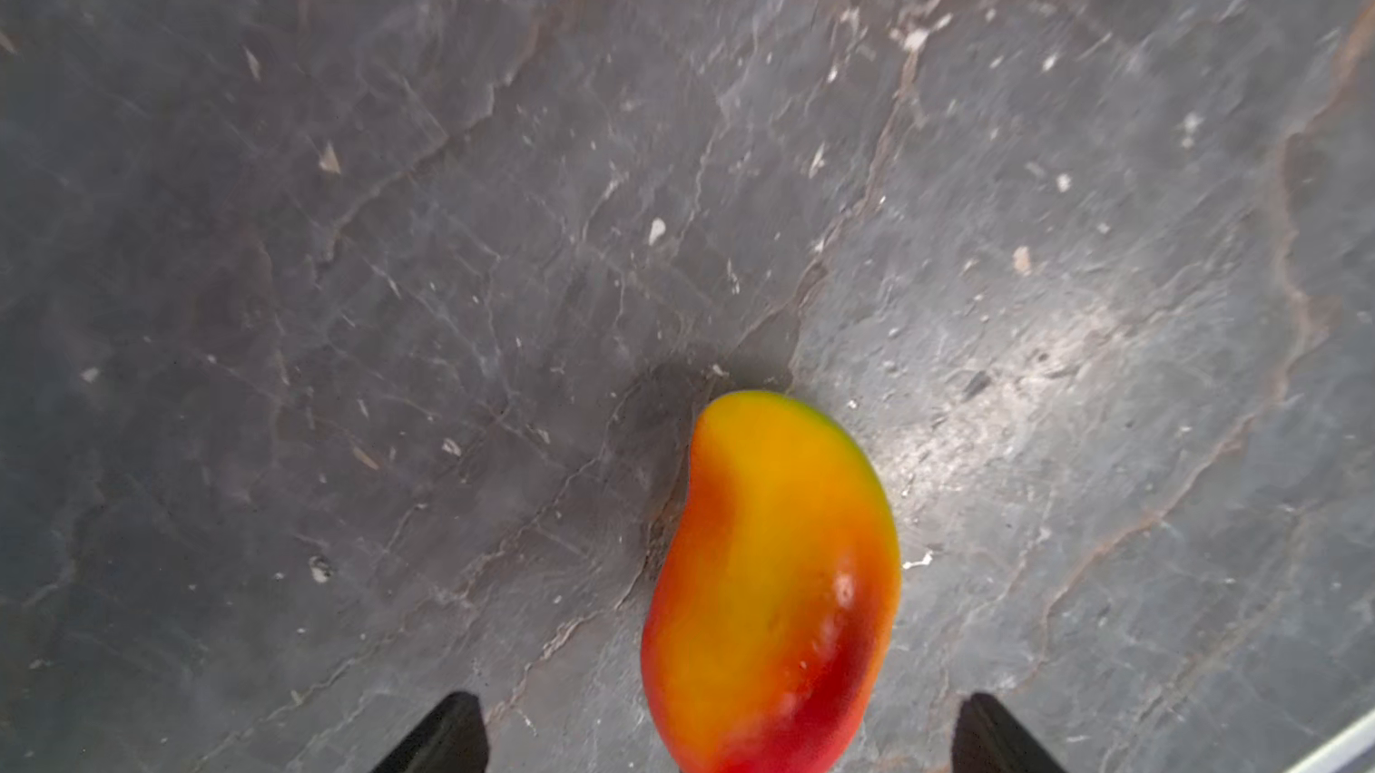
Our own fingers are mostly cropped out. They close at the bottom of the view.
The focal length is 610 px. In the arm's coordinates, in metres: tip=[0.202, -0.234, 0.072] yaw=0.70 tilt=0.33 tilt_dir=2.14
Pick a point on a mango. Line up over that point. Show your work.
Mango: pixel (772, 610)
Spot straight below the gripper: (703, 651)
Error right in the image ≈ 0.013 m
Error up in the image ≈ 0.008 m
Image right, in the arm's axes = (cos(yaw), sin(yaw)) = (cos(0.70), sin(0.70)) = (0.765, 0.644)
Image up, in the arm's axes = (-sin(yaw), cos(yaw)) = (-0.644, 0.765)
Move = error right × image right + error up × image up = 0.013 × (0.765, 0.644) + 0.008 × (-0.644, 0.765) = (0.005, 0.014) m
New position = tip + move = (0.202, -0.234) + (0.005, 0.014) = (0.207, -0.220) m
Distance to move = √(0.005² + 0.014²) = 0.015 m
Lined up before the move (within 0.02 m)? 0.015 < 0.02, so yes
